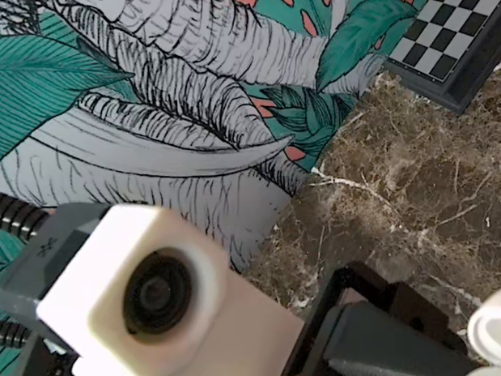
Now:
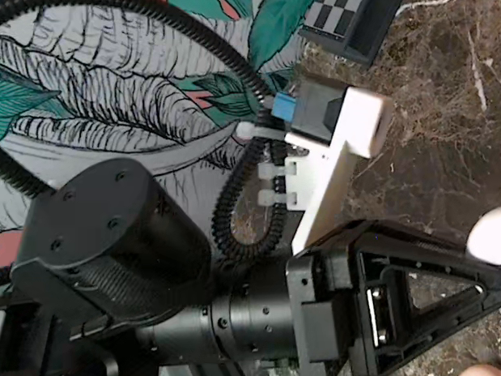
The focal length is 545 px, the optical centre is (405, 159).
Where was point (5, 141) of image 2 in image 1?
[67, 115]
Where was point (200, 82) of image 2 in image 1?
[267, 90]
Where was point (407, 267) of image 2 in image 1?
moved
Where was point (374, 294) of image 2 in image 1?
moved
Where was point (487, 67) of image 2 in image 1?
out of view
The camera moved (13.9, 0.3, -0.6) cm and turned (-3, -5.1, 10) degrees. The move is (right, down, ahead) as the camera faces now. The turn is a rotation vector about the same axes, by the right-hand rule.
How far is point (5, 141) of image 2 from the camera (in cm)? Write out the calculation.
In image 1: (67, 115)
Lens distortion: small
Corrected for the turn = (67, 115) rotated by (3, 5.1, -10) degrees = (125, 142)
Parallax in x = 125 - 5 = 120 px
Pixels from centre = 125 - 405 = -280 px
Depth = (focal length * move right - pixels from centre * move ahead) / parallax = (545 * 13.9 - (-280) * (-0.6)) / 120 = (7575.5 - 168) / 120 = 7407.5 / 120 = 61.7 cm
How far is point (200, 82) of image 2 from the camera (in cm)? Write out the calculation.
In image 1: (267, 90)
Lens distortion: small
Corrected for the turn = (267, 90) rotated by (3, 5.1, -10) degrees = (304, 83)
Parallax in x = 304 - 200 = 104 px
Pixels from centre = 304 - 405 = -101 px
Depth = (focal length * move right - pixels from centre * move ahead) / parallax = (545 * 13.9 - (-101) * (-0.6)) / 104 = (7575.5 - 60.6) / 104 = 7514.9 / 104 = 72.3 cm
